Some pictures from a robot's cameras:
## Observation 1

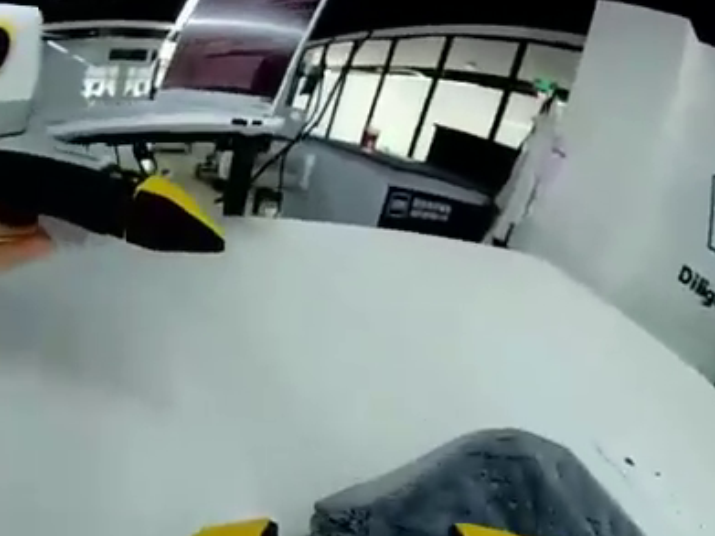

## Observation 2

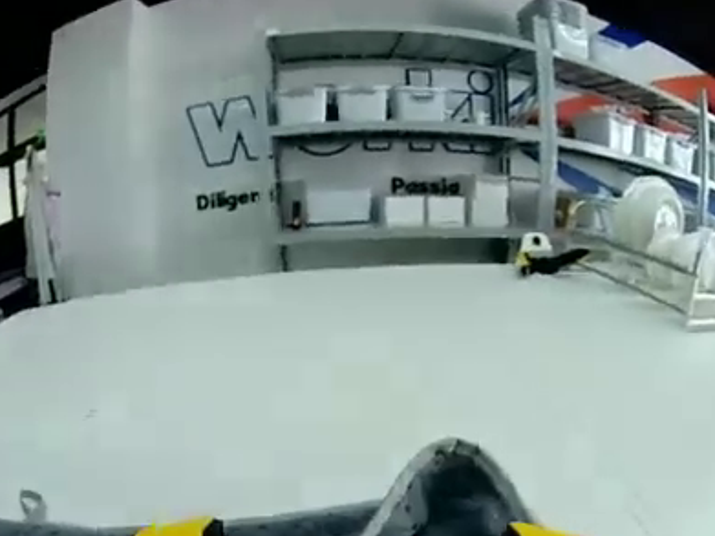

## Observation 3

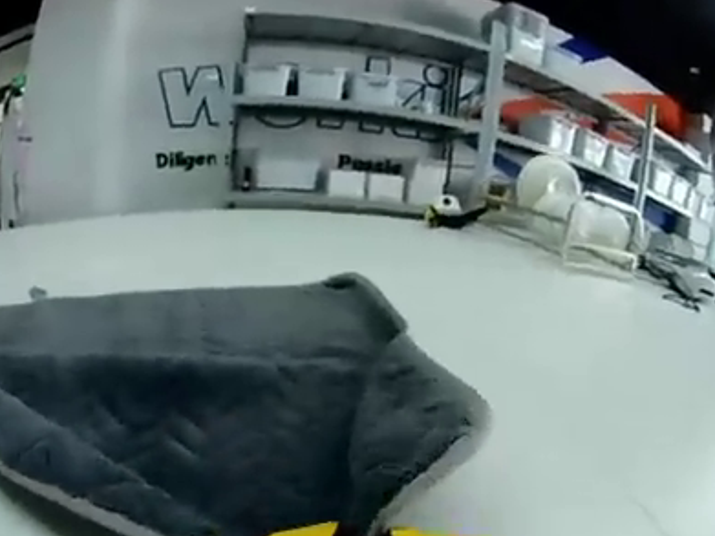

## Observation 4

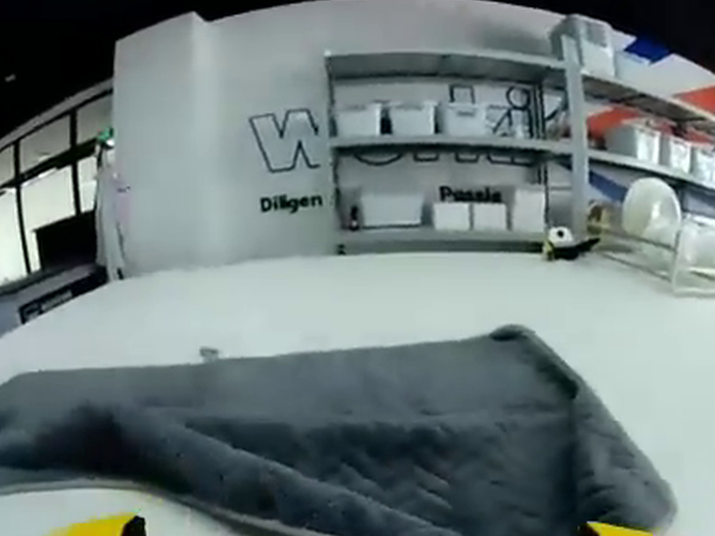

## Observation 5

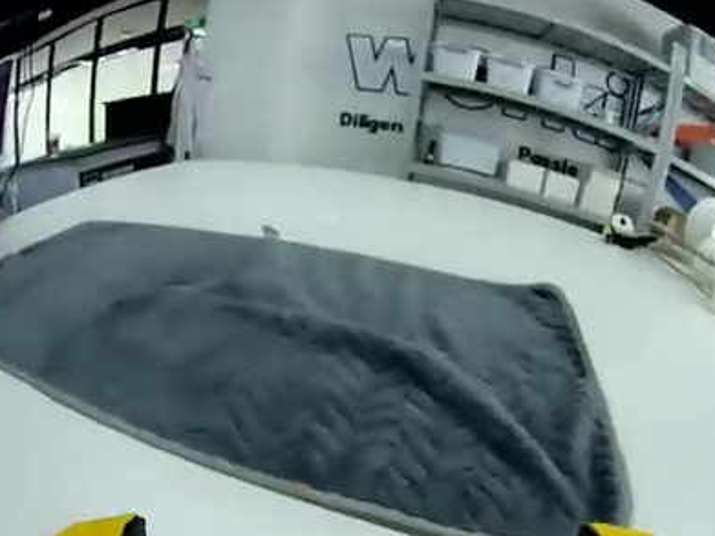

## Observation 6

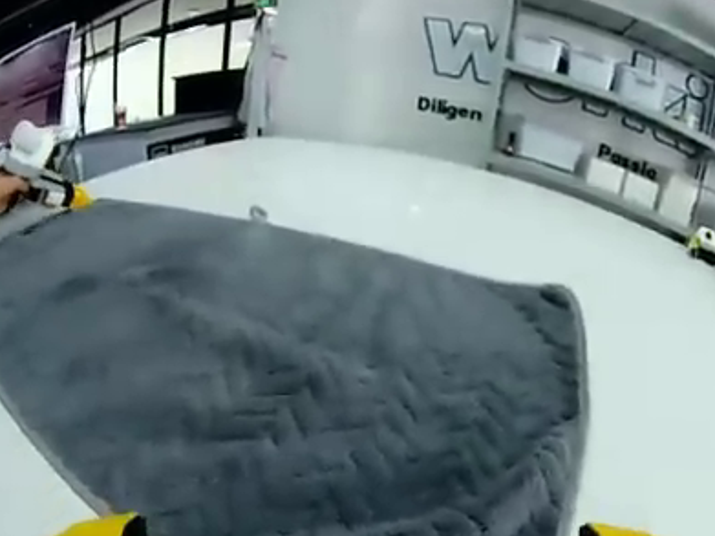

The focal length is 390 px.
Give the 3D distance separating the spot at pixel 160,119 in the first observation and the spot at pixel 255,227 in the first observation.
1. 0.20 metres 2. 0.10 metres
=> 1.
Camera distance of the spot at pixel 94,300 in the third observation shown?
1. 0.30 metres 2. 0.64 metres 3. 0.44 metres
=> 1.
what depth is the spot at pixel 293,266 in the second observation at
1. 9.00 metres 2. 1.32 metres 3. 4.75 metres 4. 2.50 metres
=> 4.
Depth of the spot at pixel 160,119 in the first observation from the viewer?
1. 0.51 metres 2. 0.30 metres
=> 2.
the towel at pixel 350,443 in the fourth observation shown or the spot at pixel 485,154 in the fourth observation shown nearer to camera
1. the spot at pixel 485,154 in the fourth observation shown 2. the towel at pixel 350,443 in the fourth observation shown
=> 2.
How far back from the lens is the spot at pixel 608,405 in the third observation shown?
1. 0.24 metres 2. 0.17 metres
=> 1.
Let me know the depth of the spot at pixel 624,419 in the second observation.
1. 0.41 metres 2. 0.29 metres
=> 2.
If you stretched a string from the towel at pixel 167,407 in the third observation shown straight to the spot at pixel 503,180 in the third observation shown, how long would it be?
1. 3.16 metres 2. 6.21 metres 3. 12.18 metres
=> 1.
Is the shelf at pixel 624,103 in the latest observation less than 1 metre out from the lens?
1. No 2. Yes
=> 1.
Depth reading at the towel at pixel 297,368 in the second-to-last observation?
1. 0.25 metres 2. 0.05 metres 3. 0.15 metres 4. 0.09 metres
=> 1.
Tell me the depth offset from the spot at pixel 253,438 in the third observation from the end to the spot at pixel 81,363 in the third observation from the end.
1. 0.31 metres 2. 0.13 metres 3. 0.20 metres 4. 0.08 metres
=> 3.
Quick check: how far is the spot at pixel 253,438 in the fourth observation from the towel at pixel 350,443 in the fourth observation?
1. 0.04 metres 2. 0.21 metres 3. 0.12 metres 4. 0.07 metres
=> 4.
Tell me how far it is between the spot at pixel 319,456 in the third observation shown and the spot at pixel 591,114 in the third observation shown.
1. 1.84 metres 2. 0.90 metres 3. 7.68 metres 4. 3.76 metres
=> 4.
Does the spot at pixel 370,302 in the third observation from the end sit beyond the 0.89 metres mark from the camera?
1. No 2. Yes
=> 1.
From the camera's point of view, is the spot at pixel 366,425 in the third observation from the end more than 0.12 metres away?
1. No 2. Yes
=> 2.
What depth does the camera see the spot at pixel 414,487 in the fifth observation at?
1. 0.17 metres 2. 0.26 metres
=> 1.
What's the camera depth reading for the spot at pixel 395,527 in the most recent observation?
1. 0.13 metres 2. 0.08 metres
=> 1.
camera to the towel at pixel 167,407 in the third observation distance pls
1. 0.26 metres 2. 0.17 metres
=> 2.
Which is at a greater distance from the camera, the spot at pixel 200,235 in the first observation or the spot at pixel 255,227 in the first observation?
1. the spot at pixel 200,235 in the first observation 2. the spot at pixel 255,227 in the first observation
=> 2.
